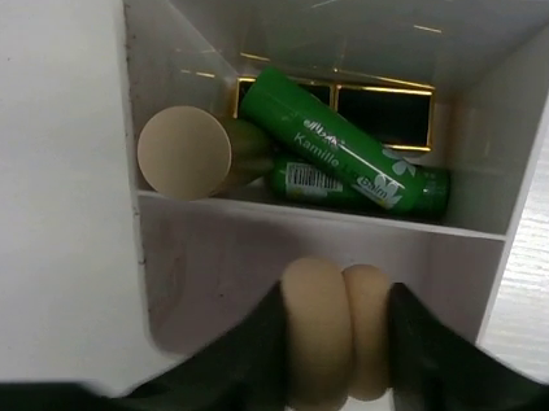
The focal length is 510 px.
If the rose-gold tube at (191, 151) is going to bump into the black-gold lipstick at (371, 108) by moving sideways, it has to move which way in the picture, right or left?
right

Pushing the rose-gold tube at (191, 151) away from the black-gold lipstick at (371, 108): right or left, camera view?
left

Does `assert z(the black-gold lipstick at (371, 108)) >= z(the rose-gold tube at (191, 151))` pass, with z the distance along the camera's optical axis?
yes

